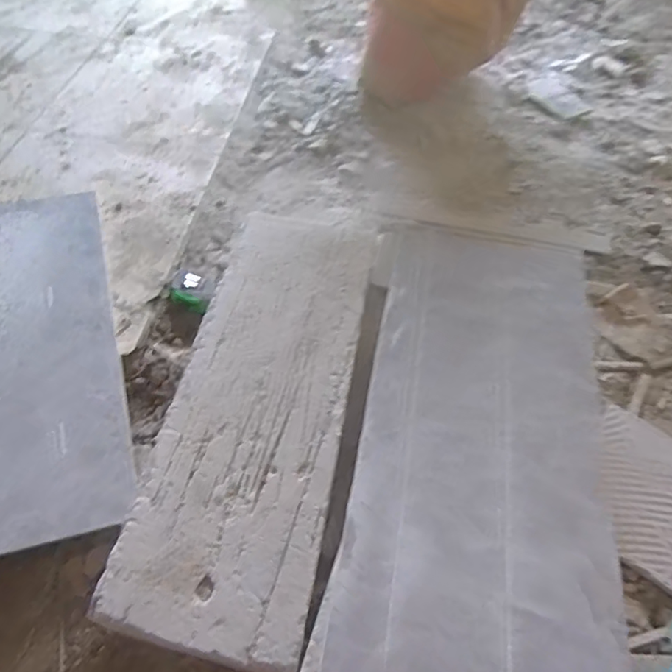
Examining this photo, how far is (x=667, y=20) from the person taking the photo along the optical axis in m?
1.69

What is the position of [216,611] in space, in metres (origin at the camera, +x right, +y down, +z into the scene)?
(-0.112, 0.253, 0.460)

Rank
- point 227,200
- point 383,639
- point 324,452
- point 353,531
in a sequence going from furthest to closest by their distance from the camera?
point 227,200 → point 324,452 → point 353,531 → point 383,639

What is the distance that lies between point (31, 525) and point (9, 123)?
2.814ft

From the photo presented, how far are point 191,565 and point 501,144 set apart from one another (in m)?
1.02

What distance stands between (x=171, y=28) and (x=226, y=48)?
0.18 meters

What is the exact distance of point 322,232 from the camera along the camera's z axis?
2.552ft

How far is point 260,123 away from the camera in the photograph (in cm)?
109.4

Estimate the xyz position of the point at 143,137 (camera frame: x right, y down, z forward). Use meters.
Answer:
(-0.383, -0.391, 0.999)

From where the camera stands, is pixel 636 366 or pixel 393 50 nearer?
pixel 636 366

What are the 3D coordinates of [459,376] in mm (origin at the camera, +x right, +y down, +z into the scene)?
(138, 48, 631)

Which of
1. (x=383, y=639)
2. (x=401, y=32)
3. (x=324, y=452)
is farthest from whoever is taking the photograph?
(x=401, y=32)

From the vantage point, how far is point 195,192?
92.3cm

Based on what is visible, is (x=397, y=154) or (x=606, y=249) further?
(x=397, y=154)

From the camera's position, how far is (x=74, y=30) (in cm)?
121.5

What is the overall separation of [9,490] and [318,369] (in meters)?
0.39

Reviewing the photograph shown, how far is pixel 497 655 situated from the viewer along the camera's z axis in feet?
1.51

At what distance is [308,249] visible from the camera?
75.6 centimetres

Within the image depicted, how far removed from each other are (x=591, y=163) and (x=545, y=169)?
0.347ft

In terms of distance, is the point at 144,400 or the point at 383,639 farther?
the point at 144,400

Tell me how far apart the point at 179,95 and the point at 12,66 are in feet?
1.36

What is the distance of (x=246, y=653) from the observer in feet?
1.46

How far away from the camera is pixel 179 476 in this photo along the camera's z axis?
532mm
